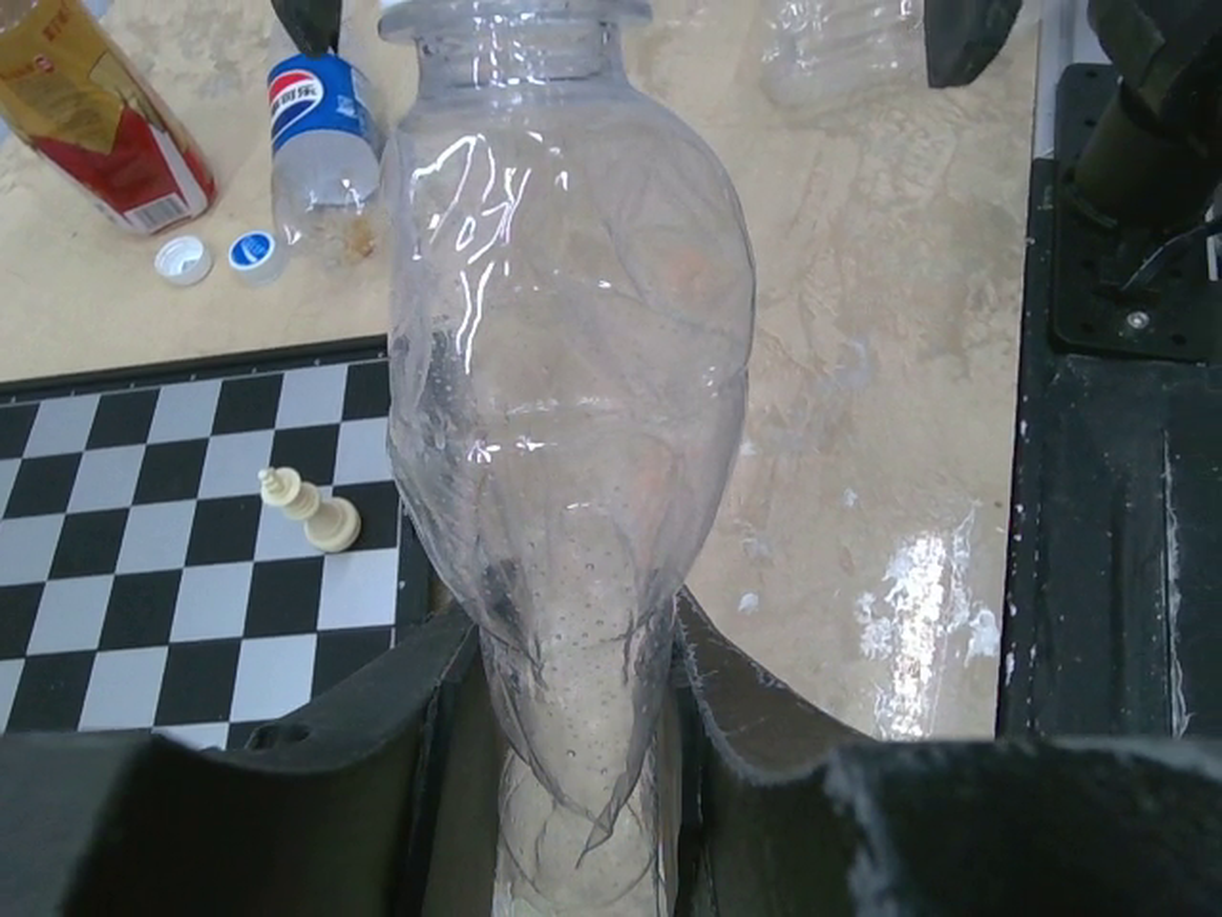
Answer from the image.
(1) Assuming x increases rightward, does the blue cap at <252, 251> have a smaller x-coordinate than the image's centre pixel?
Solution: yes
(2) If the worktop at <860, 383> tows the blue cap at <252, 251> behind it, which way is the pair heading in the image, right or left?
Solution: right
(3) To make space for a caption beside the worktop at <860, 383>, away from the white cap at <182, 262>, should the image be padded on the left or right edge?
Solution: right
